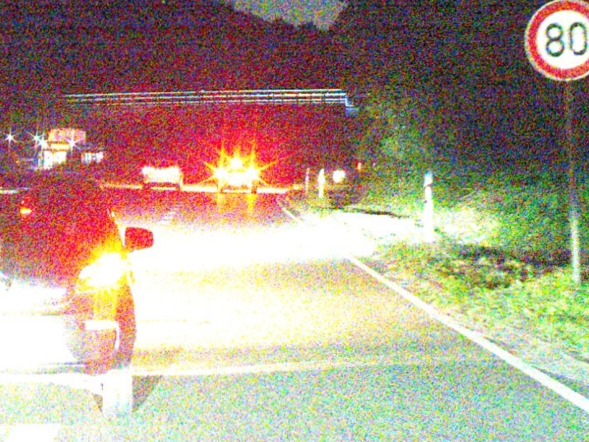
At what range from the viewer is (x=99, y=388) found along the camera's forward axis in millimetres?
15431

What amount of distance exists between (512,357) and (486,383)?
2790 mm

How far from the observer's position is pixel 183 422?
1682 centimetres

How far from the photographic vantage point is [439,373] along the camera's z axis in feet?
68.1

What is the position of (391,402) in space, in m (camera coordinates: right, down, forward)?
(0.62, 1.16, 18.24)

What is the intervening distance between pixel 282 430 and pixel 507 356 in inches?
269

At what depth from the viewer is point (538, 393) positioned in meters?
19.1

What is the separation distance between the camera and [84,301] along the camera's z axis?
1539cm

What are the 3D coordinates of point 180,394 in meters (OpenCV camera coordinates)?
(-0.76, 1.15, 18.84)

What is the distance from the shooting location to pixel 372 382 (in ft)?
65.9

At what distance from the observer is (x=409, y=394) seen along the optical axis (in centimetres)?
1900

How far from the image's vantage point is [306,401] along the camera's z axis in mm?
18409

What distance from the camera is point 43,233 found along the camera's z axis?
51.2 ft

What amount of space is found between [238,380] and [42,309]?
191 inches

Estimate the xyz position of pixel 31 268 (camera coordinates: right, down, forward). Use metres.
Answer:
(-1.44, 0.26, 15.44)

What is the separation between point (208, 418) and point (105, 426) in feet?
2.75

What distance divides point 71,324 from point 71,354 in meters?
0.17
